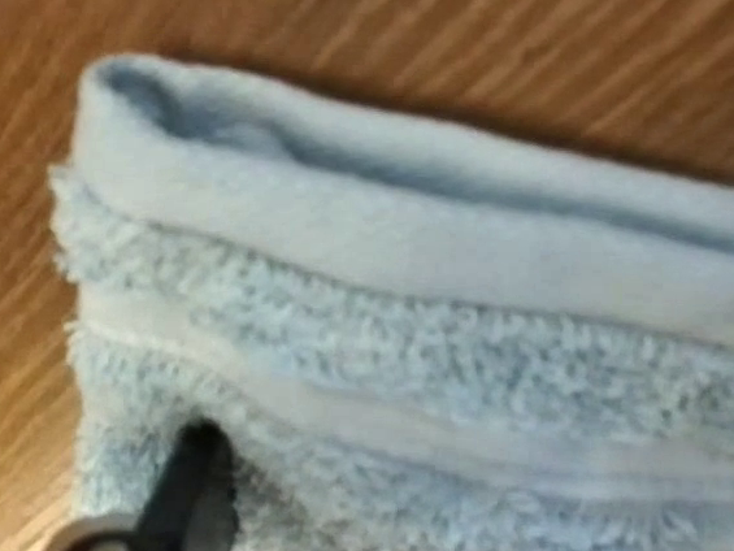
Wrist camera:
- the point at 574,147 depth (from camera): 12.2 cm
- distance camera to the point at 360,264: 12.9 cm
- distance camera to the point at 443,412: 13.2 cm
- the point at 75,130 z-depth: 13.3 cm
